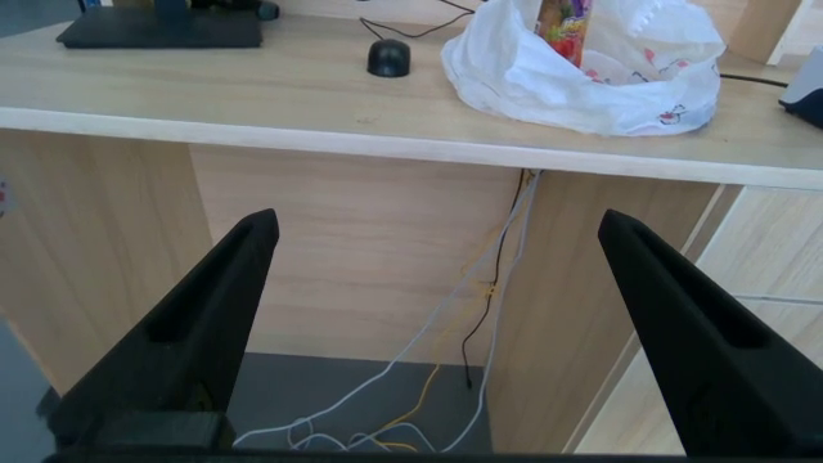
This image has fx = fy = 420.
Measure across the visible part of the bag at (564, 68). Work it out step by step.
Actual size ≈ 28.0 cm
Endpoints: (444, 68), (716, 68)
Size in the image = 716 - 444 = 272 px
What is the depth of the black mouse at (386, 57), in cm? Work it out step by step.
Actual size ≈ 5.0 cm
Endpoints: (368, 57), (410, 57)
Size in the image = 410 - 368 = 42 px
Depth = focal length * actual size / size in the image = 420 * 5.0 / 42 = 50.0 cm
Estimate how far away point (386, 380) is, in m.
1.194
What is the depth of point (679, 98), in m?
0.353
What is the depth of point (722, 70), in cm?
60.8
